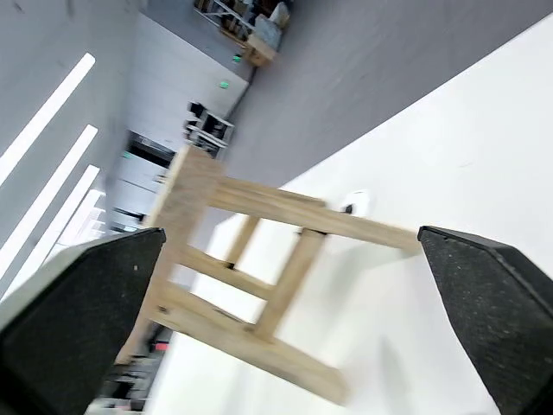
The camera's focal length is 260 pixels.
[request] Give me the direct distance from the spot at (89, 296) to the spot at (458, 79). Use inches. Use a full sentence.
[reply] The estimated distance from the spot at (458, 79) to the spot at (89, 296) is 14.8 in.
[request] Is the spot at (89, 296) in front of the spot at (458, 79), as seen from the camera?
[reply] yes
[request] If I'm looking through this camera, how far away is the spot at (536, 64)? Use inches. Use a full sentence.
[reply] The distance between the camera and the spot at (536, 64) comes out to 8.8 in.
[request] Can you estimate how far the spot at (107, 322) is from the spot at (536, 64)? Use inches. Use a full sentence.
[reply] The 3D distance between the spot at (536, 64) and the spot at (107, 322) comes to 13.7 in.
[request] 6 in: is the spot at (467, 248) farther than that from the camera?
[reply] no
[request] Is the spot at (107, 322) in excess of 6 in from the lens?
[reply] no
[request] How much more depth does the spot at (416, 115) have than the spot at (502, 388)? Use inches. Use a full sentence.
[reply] The extra depth of the spot at (416, 115) over the spot at (502, 388) is 10.7 in.
